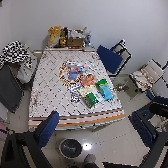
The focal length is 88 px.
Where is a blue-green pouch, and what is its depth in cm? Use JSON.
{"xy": [105, 89], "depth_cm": 69.5}
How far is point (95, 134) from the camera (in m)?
1.12
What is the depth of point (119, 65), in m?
1.32
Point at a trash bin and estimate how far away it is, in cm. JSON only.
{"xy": [71, 148], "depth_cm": 87.9}
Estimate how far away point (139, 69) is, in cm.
215.8
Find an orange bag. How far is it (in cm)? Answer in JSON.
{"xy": [88, 80], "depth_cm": 69.6}
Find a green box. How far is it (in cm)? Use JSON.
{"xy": [93, 100], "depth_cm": 55.0}
